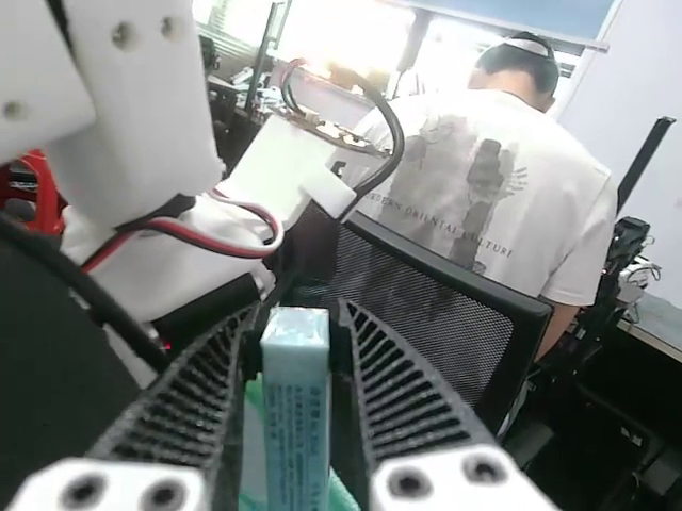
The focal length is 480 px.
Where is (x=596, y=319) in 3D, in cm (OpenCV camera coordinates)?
(62.2, 17.0, 115.7)

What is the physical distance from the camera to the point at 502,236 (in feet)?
2.513

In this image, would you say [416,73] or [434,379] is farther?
[416,73]

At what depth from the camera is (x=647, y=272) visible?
1328 mm

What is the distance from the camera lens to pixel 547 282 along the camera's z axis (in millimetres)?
820

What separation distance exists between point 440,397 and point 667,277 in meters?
1.955

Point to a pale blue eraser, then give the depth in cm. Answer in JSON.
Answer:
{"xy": [295, 405], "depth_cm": 12.0}

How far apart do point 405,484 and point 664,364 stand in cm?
148.4

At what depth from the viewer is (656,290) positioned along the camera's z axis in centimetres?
170.7

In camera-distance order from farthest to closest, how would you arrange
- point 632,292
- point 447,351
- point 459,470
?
point 632,292, point 447,351, point 459,470

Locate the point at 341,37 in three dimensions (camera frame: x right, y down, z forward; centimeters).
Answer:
(3.5, -110.7, 254.4)

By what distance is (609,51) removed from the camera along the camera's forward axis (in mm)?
1787

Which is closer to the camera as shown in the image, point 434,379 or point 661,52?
point 434,379

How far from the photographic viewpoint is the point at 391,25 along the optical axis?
2.382m

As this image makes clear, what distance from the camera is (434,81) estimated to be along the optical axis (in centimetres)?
226.5

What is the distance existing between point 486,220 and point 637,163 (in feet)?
2.540

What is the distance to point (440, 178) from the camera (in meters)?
0.797

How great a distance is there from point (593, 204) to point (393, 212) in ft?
1.029
